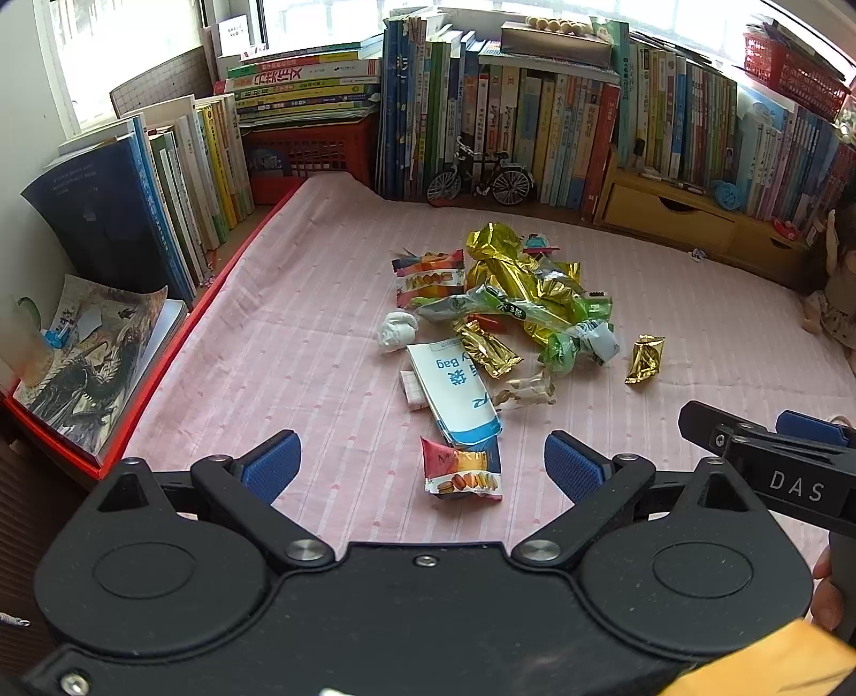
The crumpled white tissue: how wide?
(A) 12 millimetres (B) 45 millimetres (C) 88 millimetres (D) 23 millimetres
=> B
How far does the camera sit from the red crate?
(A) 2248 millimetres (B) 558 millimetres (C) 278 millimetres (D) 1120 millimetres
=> B
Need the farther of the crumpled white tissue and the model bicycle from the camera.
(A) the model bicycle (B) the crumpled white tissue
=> A
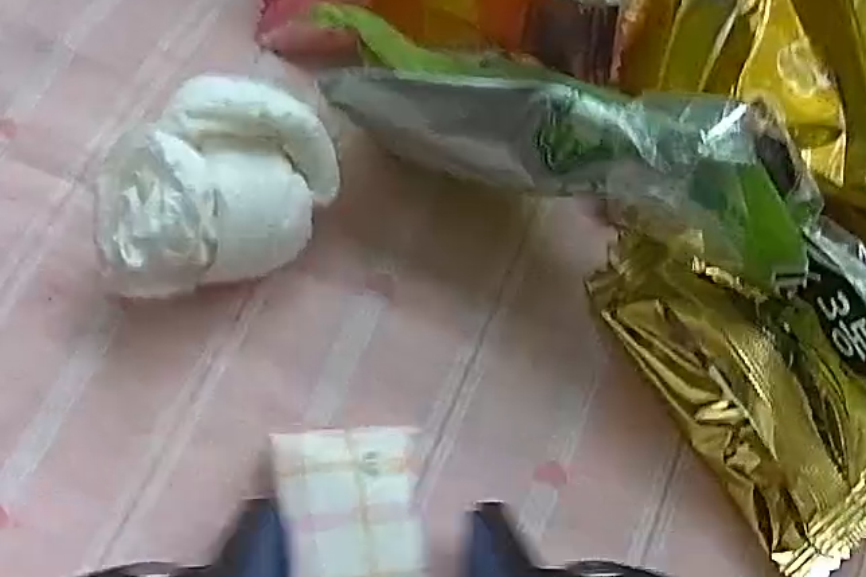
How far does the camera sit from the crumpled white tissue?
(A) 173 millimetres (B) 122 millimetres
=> A
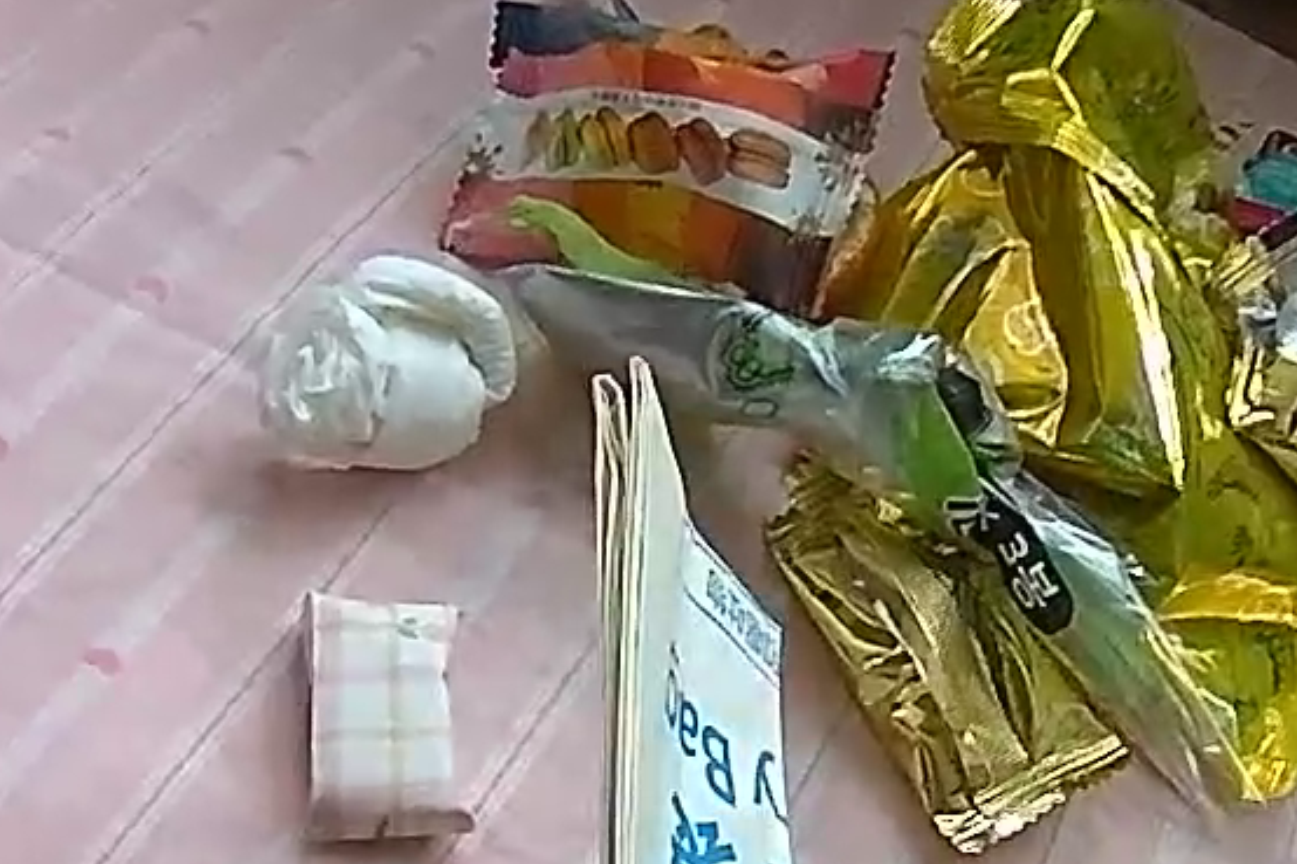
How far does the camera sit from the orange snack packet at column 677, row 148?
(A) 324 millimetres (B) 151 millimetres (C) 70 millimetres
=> A
